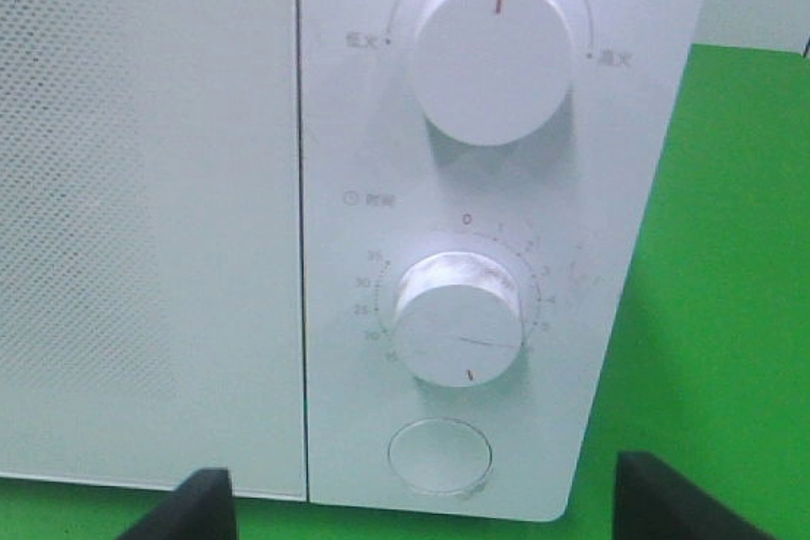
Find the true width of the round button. About 3.5 cm
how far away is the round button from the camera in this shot About 24.8 cm
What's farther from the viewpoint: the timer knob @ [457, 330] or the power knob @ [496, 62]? The timer knob
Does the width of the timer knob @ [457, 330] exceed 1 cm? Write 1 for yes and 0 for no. 1
